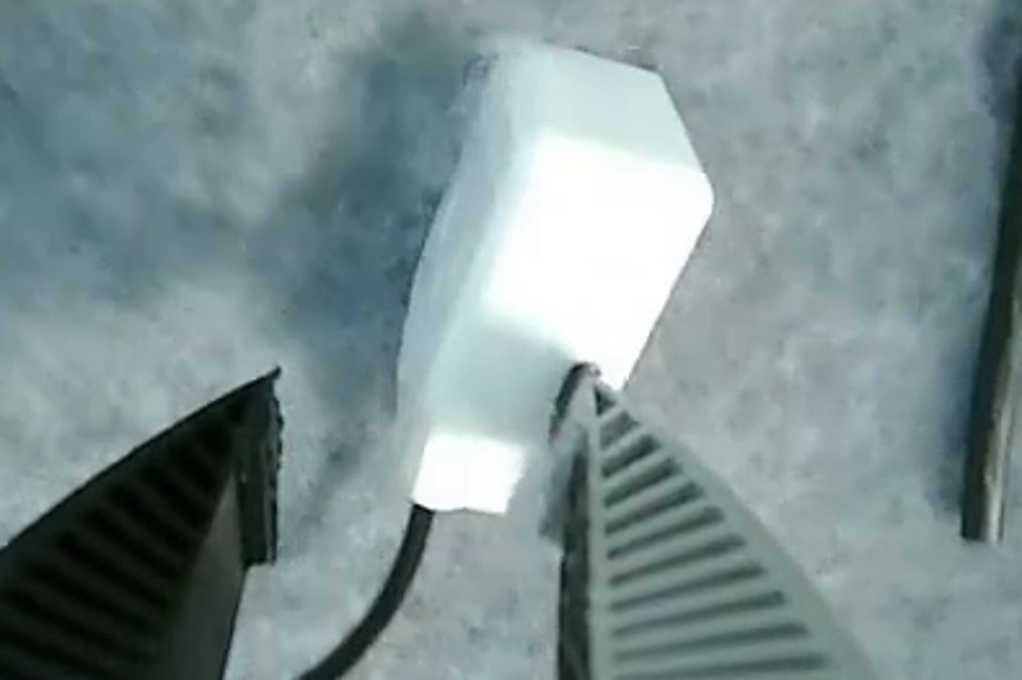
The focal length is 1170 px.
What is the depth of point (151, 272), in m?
0.157
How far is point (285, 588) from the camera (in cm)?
18.6
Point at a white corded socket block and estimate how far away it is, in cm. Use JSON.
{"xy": [578, 202], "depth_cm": 12.7}
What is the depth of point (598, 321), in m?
0.135
